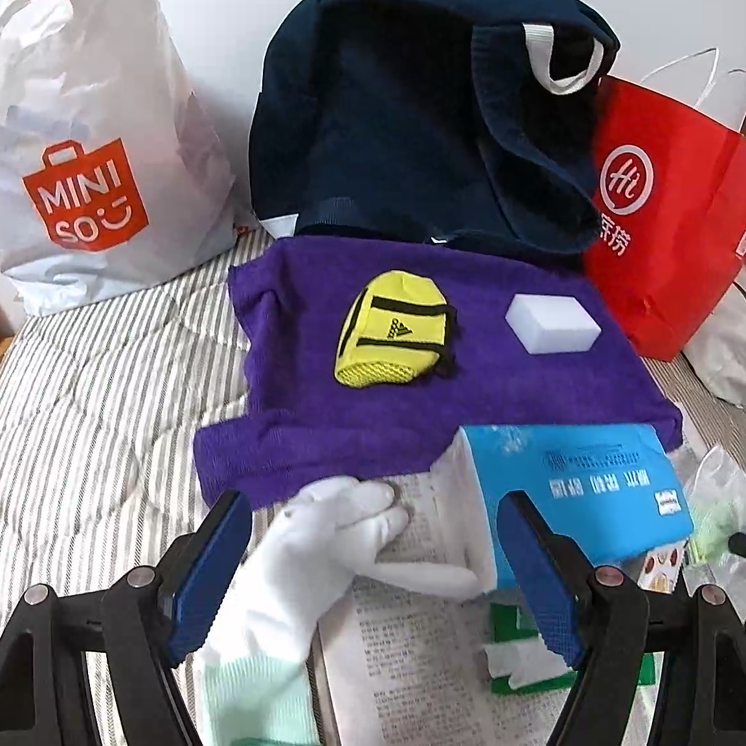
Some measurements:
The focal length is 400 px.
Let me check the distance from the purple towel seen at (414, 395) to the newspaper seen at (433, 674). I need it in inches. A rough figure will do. 7 in
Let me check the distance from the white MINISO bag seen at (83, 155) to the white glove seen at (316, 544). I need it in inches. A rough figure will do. 11 in
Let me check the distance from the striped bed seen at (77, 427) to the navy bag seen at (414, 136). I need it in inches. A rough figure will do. 16 in
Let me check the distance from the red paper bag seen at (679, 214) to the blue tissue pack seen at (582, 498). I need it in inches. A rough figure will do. 12 in
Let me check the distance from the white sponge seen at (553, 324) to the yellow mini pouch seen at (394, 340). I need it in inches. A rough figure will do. 6 in
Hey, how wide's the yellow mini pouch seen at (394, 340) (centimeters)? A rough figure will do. 8 cm
